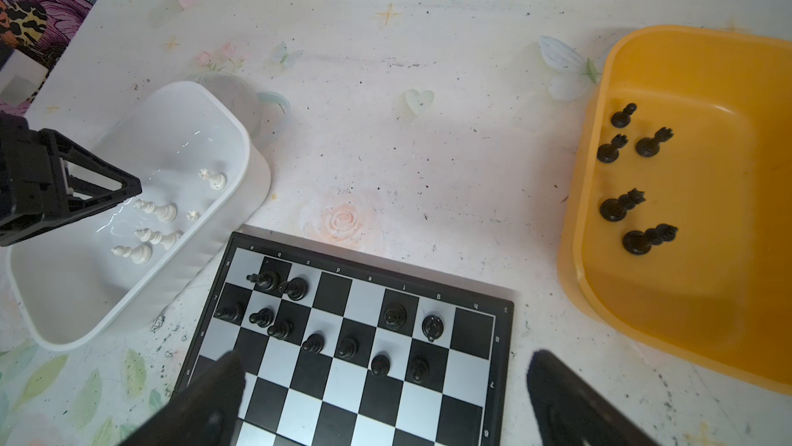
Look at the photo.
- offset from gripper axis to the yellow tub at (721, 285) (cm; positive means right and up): 27.8, -7.8
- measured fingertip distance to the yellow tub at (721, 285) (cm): 31.2
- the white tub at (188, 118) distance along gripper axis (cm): 29.6
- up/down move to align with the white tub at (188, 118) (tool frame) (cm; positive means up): 1.1
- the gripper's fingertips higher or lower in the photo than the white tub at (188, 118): lower
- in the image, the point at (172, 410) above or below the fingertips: below
